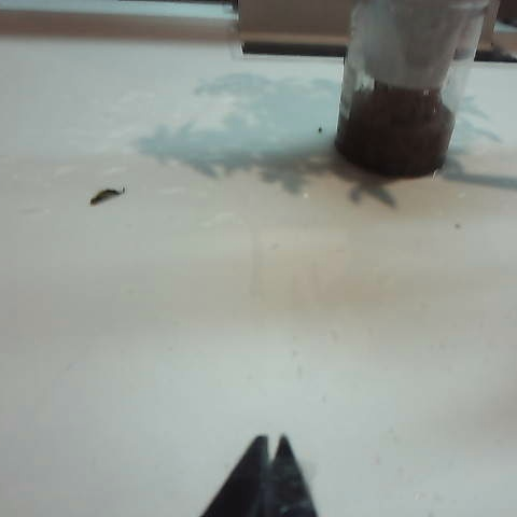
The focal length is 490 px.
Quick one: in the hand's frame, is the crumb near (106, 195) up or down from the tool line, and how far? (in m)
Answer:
0.052 m down
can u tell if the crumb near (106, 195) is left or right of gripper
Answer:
left
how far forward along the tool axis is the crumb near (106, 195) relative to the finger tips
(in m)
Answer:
roughly 0.266 m
